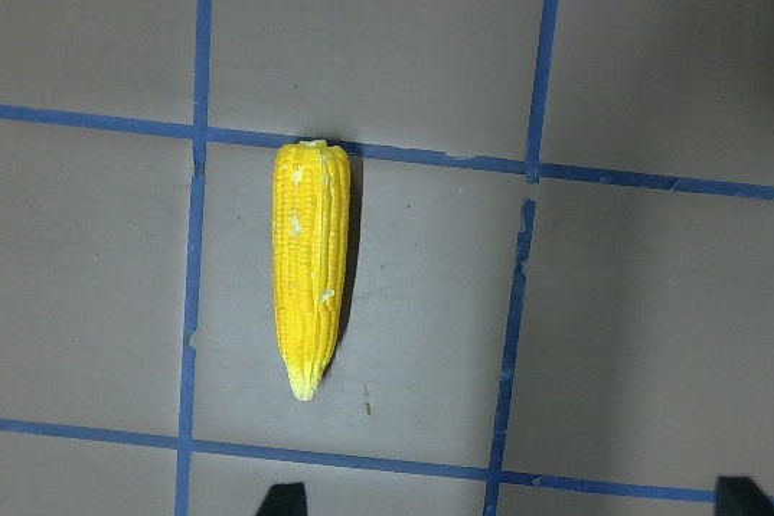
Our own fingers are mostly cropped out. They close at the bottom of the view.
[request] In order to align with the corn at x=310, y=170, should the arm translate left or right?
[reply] left
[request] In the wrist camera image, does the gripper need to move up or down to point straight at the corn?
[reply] up
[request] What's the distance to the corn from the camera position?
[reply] approx. 44.1 centimetres
